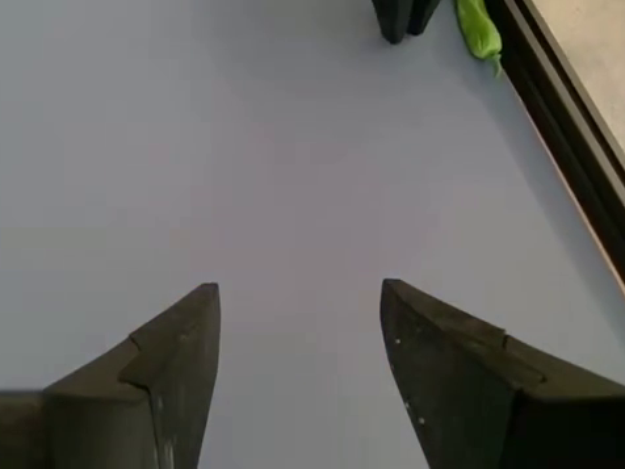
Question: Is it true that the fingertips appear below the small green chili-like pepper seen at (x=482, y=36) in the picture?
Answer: Yes.

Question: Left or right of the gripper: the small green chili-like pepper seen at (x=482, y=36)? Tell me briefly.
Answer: Easy: right.

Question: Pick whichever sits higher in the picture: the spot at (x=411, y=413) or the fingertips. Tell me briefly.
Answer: The fingertips are higher in the picture.

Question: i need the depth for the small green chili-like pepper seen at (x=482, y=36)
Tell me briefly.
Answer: 236 mm from the camera.

